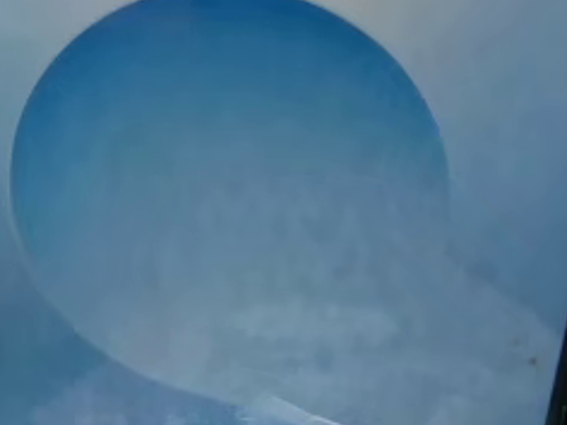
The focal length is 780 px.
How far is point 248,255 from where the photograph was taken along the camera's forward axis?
7.9 centimetres

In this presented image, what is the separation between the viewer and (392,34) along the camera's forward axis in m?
0.069

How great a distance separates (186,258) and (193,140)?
0.50 inches

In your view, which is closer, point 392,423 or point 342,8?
point 342,8

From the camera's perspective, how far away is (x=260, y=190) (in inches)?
2.97

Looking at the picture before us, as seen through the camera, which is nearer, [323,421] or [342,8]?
[342,8]

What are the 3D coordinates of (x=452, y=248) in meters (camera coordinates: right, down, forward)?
(0.017, 0.003, 0.079)

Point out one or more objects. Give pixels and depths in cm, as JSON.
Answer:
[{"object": "phone", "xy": [229, 195], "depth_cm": 7.6}]

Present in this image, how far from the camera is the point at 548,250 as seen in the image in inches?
3.15

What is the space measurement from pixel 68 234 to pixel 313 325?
0.027m

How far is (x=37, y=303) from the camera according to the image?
0.260 ft

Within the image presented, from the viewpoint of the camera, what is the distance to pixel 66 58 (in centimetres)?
6.9

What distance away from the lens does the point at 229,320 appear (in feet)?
0.269

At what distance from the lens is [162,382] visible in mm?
85

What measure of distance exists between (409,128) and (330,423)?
3.5 centimetres

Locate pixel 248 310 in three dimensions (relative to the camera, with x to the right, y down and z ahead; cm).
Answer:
(-0.4, 1.0, 8.2)
